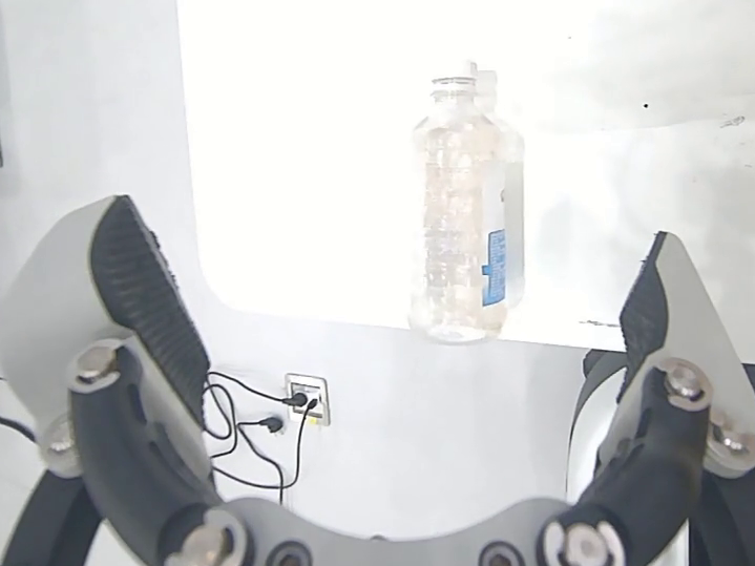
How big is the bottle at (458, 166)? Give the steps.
Physical size: about 17.4 cm
Edges: (458, 68), (458, 342)
Size in pixels = 342 - 68 = 274 px
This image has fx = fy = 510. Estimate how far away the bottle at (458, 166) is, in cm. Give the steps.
Depth = focal length * physical size / size in pixels = 510 * 17.4 / 274 = 32.4 cm
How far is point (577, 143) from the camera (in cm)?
33.0
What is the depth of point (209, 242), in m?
0.463
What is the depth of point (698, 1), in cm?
29.4
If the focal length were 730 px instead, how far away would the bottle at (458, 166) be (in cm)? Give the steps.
Depth = focal length * physical size / size in pixels = 730 * 17.4 / 274 = 46.4 cm
